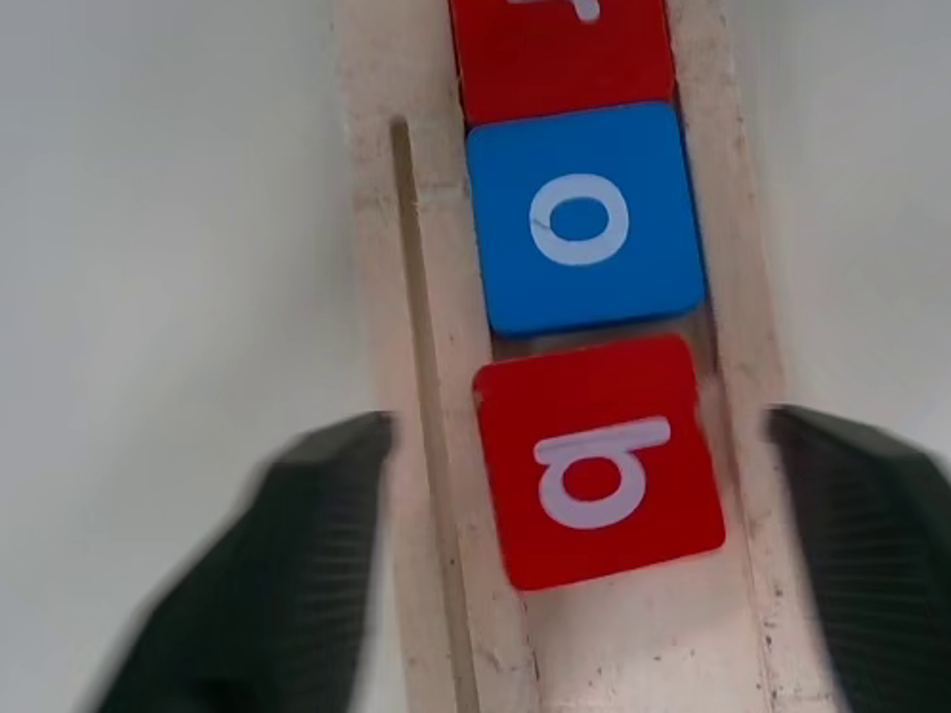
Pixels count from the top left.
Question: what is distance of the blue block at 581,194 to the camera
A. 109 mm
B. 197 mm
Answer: A. 109 mm

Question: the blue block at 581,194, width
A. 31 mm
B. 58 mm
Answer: A. 31 mm

